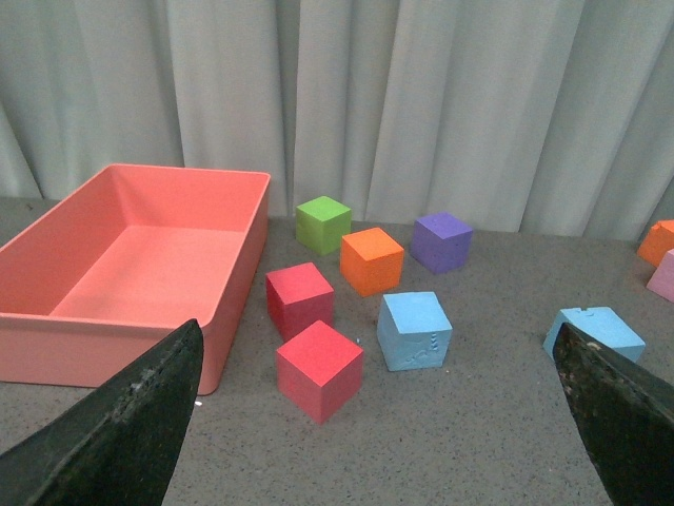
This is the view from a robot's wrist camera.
Say how far the tool tip is from the embossed blue block at x=413, y=326. Reply in plain English.
Answer: About 335 mm straight-line.
What's the distance between the gripper's fingertips and the plain blue block at x=597, y=322? Reply in plain English.
Answer: That's about 429 mm.
